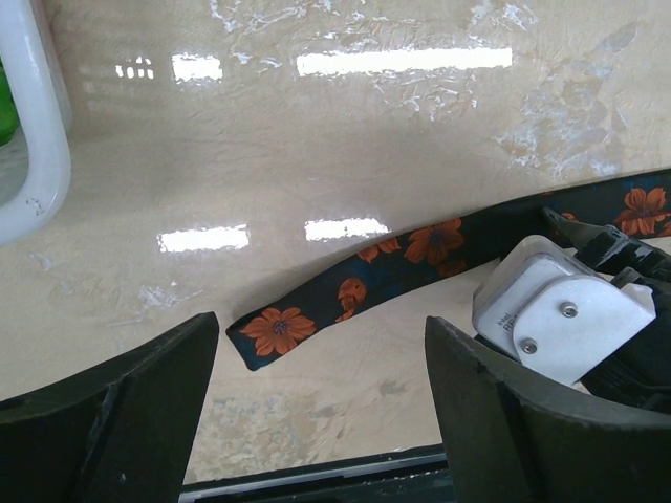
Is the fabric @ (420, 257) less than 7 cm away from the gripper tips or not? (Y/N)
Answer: N
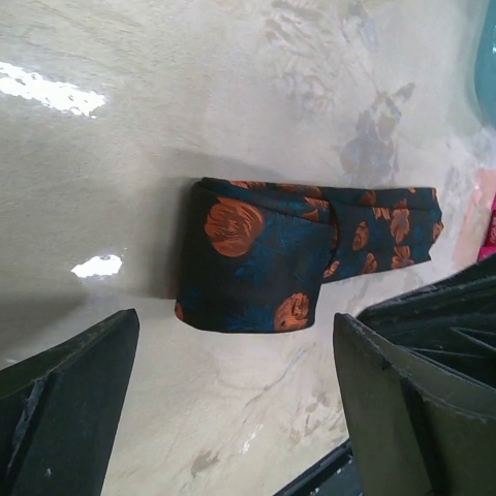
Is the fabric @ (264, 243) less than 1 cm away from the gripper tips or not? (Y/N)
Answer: N
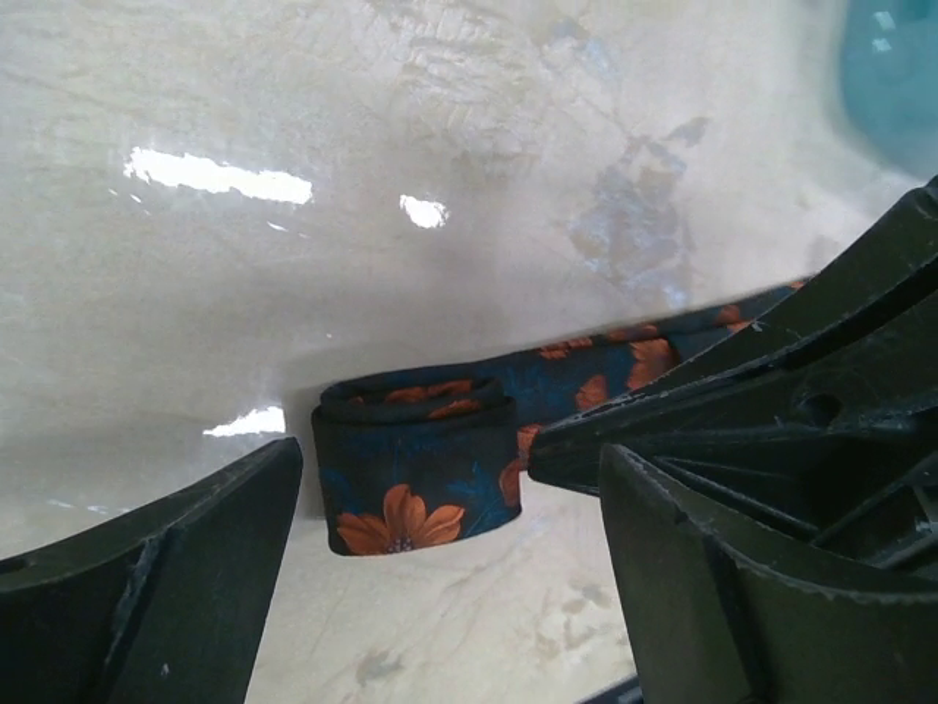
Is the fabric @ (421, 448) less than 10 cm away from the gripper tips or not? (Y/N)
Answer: Y
